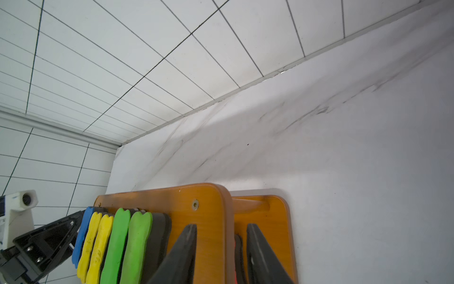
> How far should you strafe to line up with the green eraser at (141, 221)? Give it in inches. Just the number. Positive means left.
2.8
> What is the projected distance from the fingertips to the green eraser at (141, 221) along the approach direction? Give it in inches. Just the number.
1.2
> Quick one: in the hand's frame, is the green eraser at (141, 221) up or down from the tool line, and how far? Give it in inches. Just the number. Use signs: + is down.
1.2
